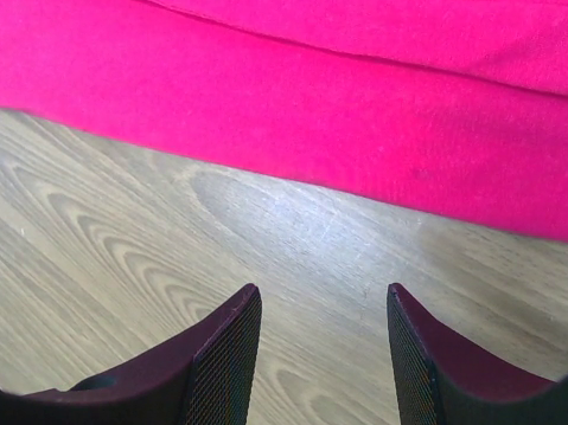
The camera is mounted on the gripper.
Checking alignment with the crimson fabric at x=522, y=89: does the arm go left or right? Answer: right
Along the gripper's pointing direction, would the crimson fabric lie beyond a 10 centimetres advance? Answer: no
